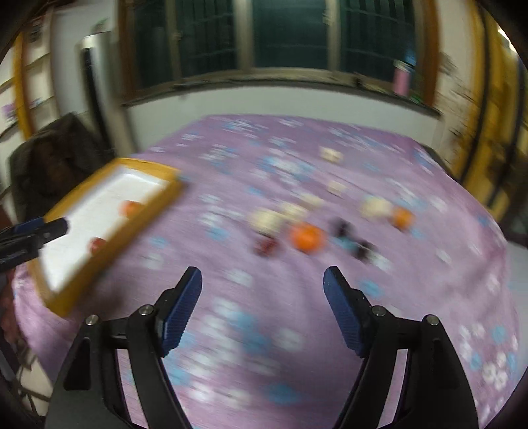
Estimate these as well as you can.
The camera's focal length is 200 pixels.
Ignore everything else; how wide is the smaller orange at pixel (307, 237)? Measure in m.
Around 0.039 meters, I'd say.

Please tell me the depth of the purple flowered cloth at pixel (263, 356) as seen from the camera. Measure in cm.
The purple flowered cloth at pixel (263, 356) sits about 14.3 centimeters away.

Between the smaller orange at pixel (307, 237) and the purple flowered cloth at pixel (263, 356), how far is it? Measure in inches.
It comes to 5.1 inches.

